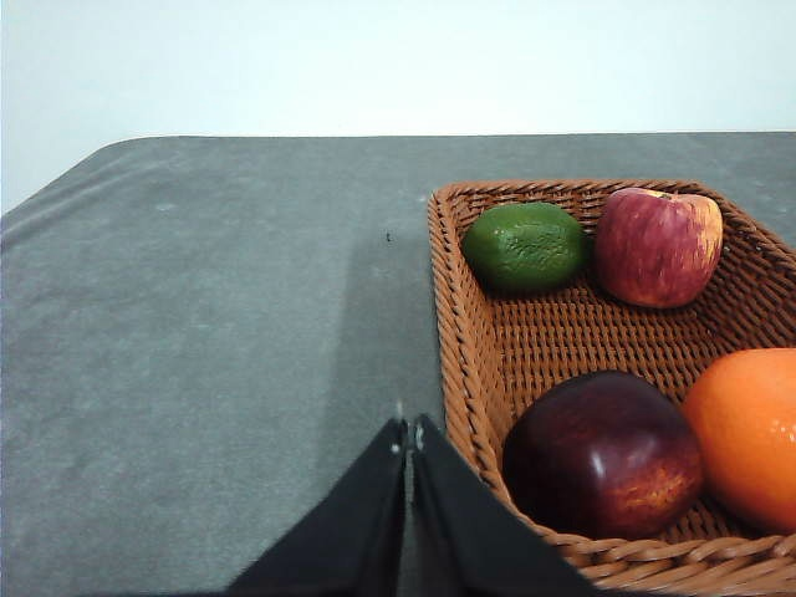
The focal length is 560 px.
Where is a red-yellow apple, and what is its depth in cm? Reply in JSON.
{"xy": [658, 244], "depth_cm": 31.9}
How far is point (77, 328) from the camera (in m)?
0.363
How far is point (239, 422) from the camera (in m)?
0.293
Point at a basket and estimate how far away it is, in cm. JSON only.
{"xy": [467, 323], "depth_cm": 25.7}
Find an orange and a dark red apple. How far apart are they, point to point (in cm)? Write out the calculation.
Orange: pixel (746, 429), depth ≈ 20.3 cm
Dark red apple: pixel (603, 454), depth ≈ 18.8 cm
Gap across the image ≈ 5.6 cm
Depth gap = 20.3 − 18.8 = 1.5 cm
Distance = √(gap across the image² + depth gap²) = √(5.6² + 1.5²) = 5.8 cm
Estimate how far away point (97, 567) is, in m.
0.224
